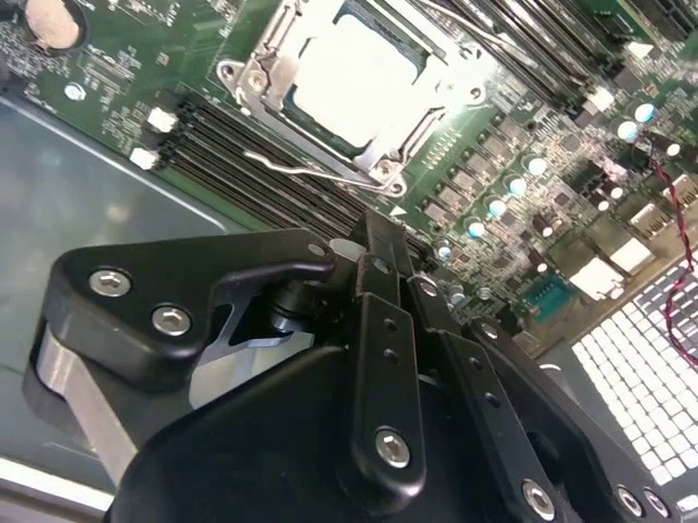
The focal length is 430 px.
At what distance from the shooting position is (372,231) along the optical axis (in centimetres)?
14.2

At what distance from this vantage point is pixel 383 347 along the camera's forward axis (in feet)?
0.277

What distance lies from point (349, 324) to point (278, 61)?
0.134m

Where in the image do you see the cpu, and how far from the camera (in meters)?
[354, 76], 0.184 meters

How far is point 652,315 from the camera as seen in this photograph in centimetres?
19.7

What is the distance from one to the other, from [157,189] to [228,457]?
0.597 ft

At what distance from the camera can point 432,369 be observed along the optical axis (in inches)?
3.85

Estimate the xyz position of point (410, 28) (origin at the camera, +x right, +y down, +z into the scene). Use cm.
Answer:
(2.6, -9.6, 17.9)

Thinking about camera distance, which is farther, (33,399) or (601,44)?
(601,44)

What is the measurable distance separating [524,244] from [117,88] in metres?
0.218

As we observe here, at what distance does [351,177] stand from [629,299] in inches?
5.91

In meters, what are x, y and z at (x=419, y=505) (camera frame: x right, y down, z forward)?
(0.011, 0.036, 0.063)

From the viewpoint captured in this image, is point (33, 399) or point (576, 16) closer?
point (33, 399)

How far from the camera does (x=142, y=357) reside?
6.6 centimetres

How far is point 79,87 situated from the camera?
0.632 ft

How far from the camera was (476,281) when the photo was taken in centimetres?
25.0

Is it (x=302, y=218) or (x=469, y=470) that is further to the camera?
(x=302, y=218)

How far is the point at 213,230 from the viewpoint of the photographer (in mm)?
220

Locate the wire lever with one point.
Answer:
[301,171]
